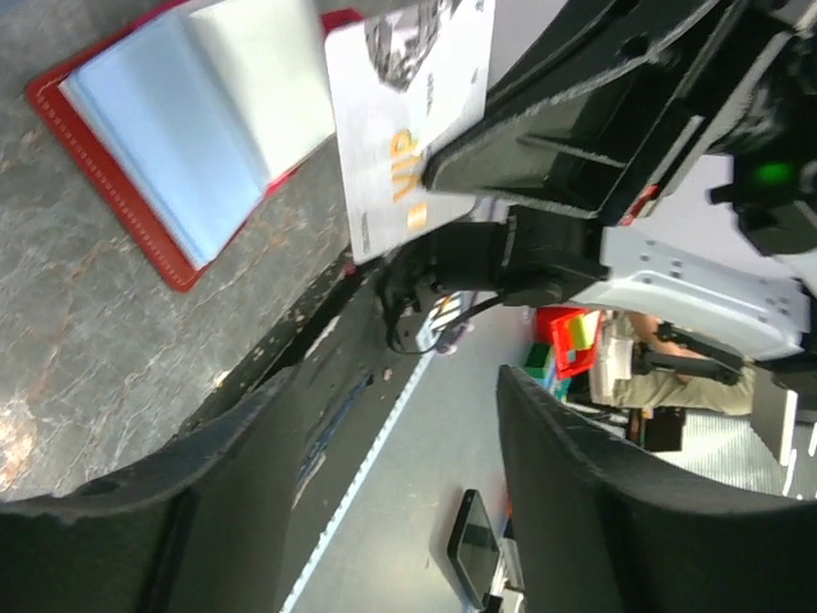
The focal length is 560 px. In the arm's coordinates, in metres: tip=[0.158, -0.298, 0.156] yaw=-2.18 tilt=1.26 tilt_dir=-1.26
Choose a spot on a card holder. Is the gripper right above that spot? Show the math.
Card holder: pixel (59, 115)
Going straight down, the gripper lands at: (70, 352)
Gap right in the image ≈ -0.007 m
Gap up in the image ≈ 0.091 m
Image right, in the arm's axes = (cos(yaw), sin(yaw)) = (cos(-2.18), sin(-2.18)) = (-0.572, -0.820)
Image up, in the arm's axes = (-sin(yaw), cos(yaw)) = (0.820, -0.572)
Move = gap right · image right + gap up · image up = -0.007 · (-0.572, -0.820) + 0.091 · (0.820, -0.572) = (0.079, -0.046) m
Goal = tip + move = (0.158, -0.298) + (0.079, -0.046) = (0.237, -0.344) m
Distance to move = √(0.079² + (-0.046)²) = 0.091 m
Lined up (within 0.02 m)? 0.091 ≥ 0.02, so no
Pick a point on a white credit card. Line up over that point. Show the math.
White credit card: pixel (405, 58)
Going straight down, the gripper lands at: (70, 352)
Gap right in the image ≈ 0.008 m
Gap up in the image ≈ 0.088 m
Image right, in the arm's axes = (cos(yaw), sin(yaw)) = (cos(-2.18), sin(-2.18)) = (-0.572, -0.820)
Image up, in the arm's axes = (-sin(yaw), cos(yaw)) = (0.820, -0.572)
Move = gap right · image right + gap up · image up = 0.008 · (-0.572, -0.820) + 0.088 · (0.820, -0.572) = (0.068, -0.057) m
Goal = tip + move = (0.158, -0.298) + (0.068, -0.057) = (0.226, -0.355) m
Distance to move = √(0.068² + (-0.057)²) = 0.089 m
Already lined up (within 0.02 m)? 0.089 ≥ 0.02, so no
